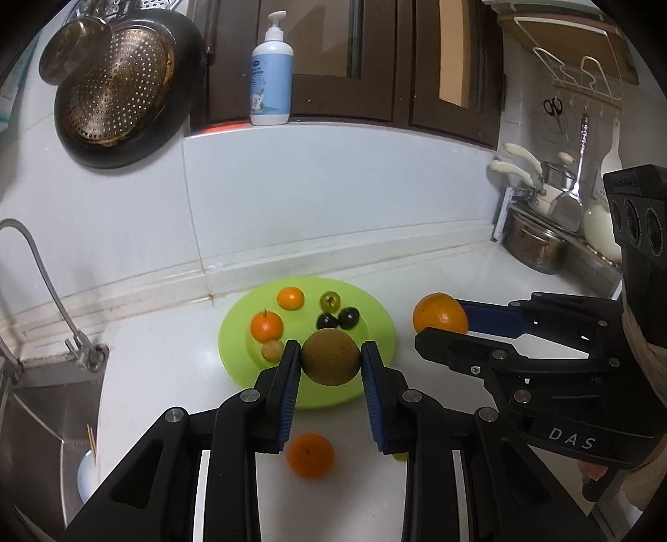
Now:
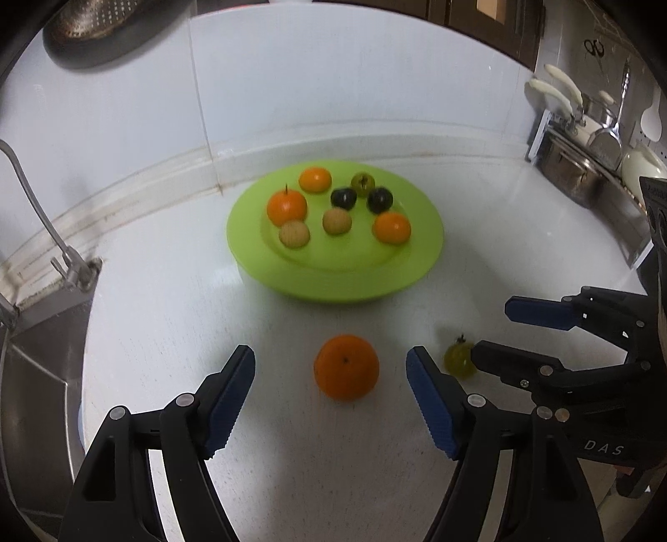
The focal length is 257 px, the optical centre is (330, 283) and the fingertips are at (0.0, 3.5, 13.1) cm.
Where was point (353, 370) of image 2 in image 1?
[313, 458]
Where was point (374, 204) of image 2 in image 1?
[343, 320]
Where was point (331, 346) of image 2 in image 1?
[298, 442]
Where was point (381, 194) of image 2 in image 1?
[349, 312]
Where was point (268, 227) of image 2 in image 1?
[252, 342]
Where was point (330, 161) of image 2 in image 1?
[305, 275]
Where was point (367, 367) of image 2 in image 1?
[324, 456]
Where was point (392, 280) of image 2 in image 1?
[353, 388]
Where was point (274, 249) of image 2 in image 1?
[257, 362]
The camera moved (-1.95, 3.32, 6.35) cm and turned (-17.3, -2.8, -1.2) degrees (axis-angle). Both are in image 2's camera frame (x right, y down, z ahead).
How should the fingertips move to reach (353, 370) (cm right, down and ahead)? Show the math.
In image 1: (313, 458)
Lens distortion: too large to triangulate
Estimated depth ≈ 13.9 cm
Right of the camera ≈ 1.3 cm
Down from the camera ≈ 4.9 cm
Offset = (right, down, depth) - fingertips = (1.3, 4.9, 13.9) - (0.0, 3.5, 13.1) = (1.3, 1.4, 0.8) cm
Between the fingers? maybe
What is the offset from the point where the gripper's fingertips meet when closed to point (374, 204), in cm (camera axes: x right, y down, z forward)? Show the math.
In image 1: (343, 320)
Lens distortion: too large to triangulate
Estimated depth ≈ 25.6 cm
Right of the camera ≈ 4.6 cm
Down from the camera ≈ -8.2 cm
Offset = (right, down, depth) - fingertips = (4.6, -8.2, 25.6) - (0.0, 3.5, 13.1) = (4.6, -11.7, 12.5) cm
Between the fingers? no
